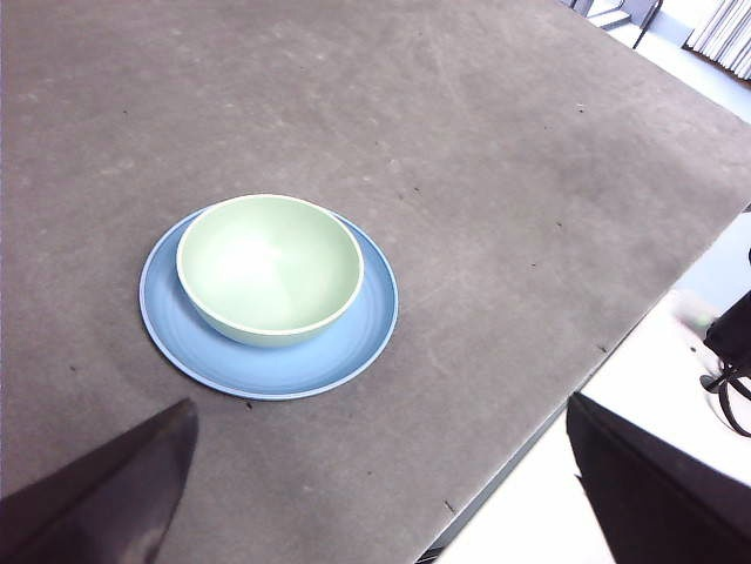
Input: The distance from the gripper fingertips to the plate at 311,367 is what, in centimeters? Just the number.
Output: 29
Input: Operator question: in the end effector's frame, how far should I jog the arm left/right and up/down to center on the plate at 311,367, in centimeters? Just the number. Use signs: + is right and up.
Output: (-6, -13)
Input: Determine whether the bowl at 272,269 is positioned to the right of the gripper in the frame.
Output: No
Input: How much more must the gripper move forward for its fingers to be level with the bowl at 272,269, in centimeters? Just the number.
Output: 33
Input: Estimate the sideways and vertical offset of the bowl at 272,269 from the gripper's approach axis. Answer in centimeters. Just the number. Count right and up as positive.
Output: (-10, -8)
